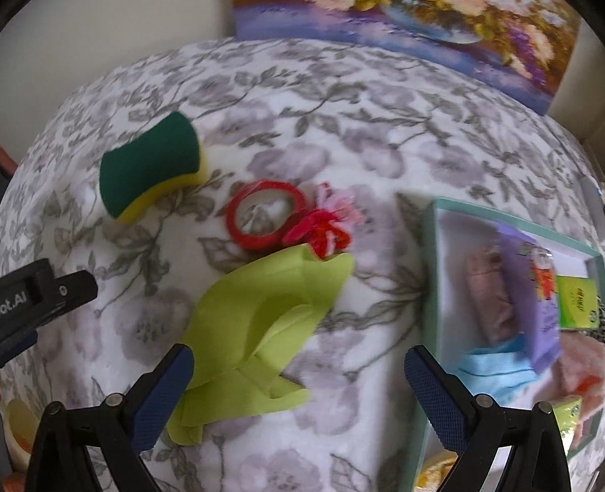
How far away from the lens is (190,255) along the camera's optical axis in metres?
0.178

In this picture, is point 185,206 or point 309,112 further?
point 309,112

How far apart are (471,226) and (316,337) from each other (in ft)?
0.514

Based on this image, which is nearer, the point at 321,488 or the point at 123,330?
the point at 321,488

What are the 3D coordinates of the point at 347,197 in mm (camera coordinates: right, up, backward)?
(30, 33, -167)

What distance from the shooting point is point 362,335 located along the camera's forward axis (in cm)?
15.6

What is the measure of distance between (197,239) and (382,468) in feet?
0.715

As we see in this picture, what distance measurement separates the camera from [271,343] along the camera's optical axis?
0.145 m

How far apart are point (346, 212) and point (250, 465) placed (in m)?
0.185

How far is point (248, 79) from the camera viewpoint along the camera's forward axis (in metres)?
0.265

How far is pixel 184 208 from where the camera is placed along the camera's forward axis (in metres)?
0.194

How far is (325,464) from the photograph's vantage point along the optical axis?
0.121 m

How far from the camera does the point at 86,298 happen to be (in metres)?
0.104

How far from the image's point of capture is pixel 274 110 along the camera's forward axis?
23.2 cm

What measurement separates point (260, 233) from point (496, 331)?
182 millimetres

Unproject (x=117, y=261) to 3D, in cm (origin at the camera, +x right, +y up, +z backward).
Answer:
(-16.0, -0.9, -17.7)

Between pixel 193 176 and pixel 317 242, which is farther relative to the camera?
pixel 193 176
